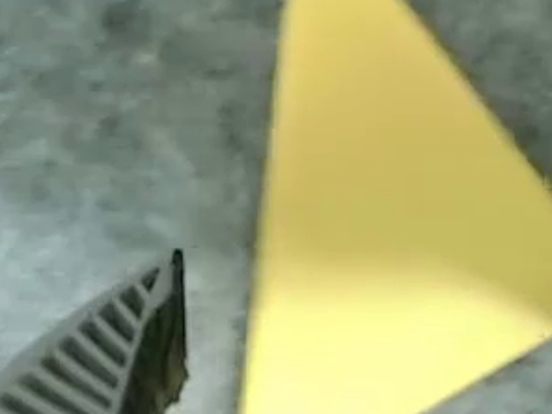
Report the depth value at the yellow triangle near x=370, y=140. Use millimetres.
113 millimetres
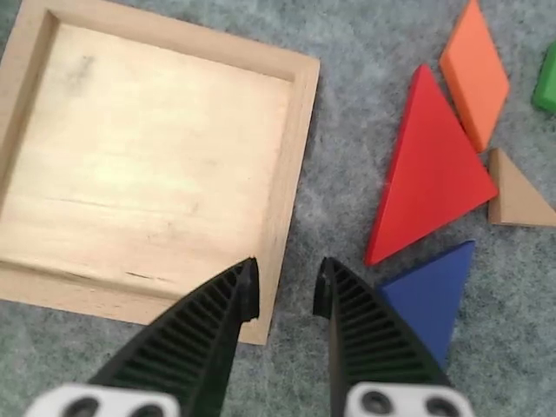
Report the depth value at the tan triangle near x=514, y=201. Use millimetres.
177 millimetres
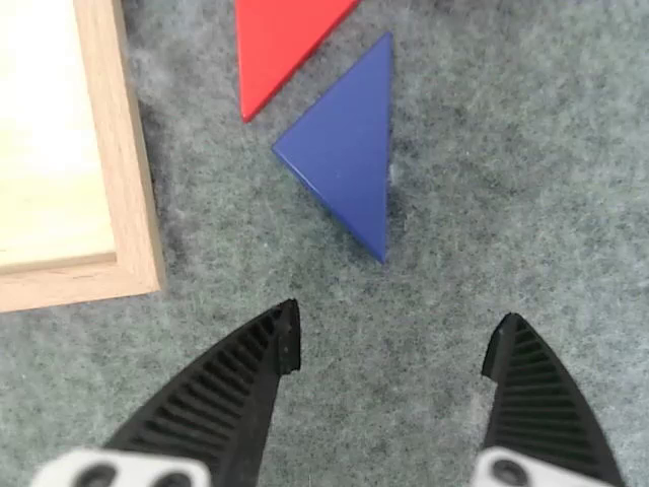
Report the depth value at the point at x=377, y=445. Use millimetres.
154 millimetres
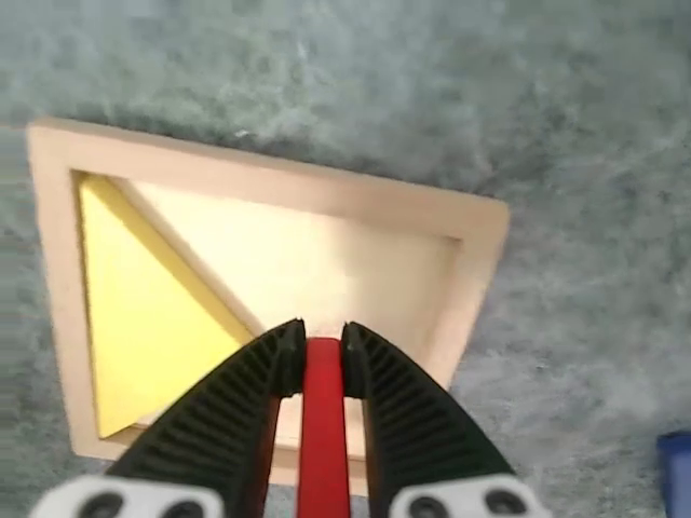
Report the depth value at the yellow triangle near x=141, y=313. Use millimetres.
144 millimetres
